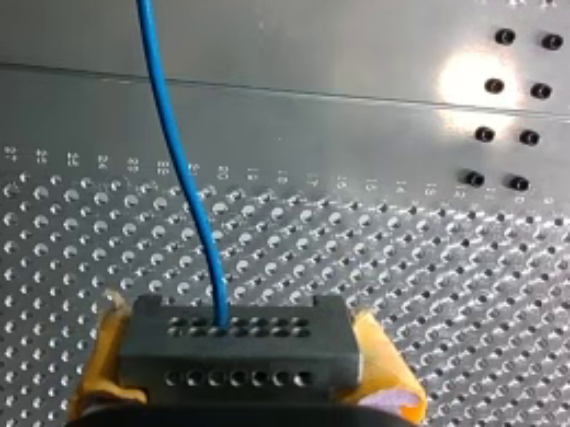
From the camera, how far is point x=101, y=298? About 455 millimetres.
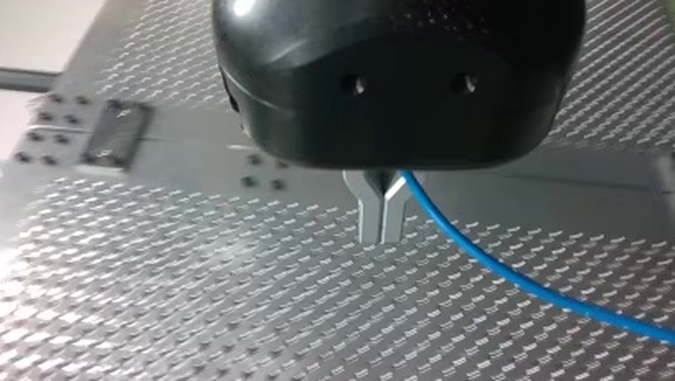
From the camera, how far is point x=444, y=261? About 468 millimetres.
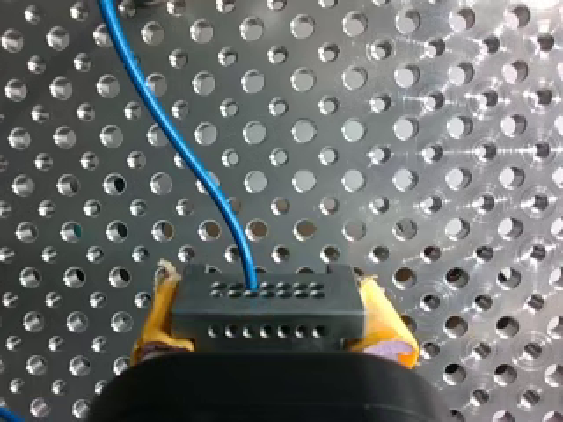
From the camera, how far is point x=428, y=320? About 220 millimetres.
